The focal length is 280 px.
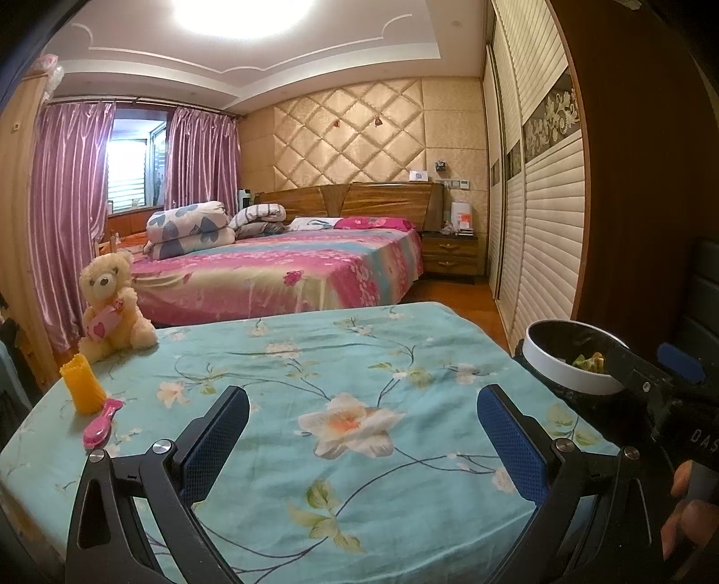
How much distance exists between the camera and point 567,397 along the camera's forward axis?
0.303 m

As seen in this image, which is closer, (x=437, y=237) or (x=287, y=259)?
(x=287, y=259)

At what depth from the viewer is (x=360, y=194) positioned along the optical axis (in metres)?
2.660

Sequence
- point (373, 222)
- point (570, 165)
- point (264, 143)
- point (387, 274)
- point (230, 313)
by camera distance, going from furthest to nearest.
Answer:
point (264, 143) → point (373, 222) → point (387, 274) → point (230, 313) → point (570, 165)

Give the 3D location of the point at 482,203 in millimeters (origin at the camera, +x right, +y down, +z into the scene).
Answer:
(1150, -1039, 2451)

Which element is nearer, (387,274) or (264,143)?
(387,274)

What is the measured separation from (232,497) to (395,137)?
3.018 meters

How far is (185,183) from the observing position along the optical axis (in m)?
2.342

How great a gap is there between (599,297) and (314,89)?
330.3 cm

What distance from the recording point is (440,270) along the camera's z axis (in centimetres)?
245.4

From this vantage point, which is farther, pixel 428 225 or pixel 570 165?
pixel 428 225

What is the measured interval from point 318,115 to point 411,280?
2.235m

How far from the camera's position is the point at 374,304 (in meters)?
1.153

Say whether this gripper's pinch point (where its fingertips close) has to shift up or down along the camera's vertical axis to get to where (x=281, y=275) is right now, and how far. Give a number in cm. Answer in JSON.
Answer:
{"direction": "up", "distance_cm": 15.2}

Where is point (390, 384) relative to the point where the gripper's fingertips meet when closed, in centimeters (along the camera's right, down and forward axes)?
(3.3, 5.9, 21.8)

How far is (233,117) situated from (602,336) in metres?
4.034

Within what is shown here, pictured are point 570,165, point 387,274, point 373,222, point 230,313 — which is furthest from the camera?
point 373,222

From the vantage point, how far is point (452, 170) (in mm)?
2432

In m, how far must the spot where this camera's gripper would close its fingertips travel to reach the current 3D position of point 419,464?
0.151

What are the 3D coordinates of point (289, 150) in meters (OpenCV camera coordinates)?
(-0.888, -1.864, 2.837)

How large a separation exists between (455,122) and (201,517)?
10.118 feet

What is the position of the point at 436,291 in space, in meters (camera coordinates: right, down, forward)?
(0.576, -0.147, 2.231)

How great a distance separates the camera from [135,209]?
1.975 metres

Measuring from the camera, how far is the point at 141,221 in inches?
82.13

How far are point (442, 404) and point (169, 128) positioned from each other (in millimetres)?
3535

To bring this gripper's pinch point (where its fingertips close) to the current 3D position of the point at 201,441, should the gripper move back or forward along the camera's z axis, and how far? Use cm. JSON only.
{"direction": "back", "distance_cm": 5.8}

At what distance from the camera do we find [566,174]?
2.022 ft
